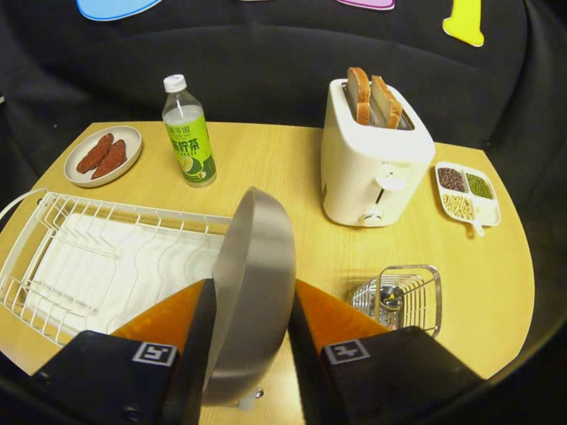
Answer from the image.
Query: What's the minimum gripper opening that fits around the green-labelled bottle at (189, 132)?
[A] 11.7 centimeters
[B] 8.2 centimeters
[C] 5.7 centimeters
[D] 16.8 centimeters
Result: C
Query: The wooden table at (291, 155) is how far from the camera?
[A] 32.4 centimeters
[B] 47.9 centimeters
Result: B
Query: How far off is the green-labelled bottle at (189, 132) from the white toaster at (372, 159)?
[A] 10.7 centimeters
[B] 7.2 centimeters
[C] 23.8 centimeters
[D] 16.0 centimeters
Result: C
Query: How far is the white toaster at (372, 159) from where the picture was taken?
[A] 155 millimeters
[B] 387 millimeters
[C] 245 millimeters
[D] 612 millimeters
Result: C
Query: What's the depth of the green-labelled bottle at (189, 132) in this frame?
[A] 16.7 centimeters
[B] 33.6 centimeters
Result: B
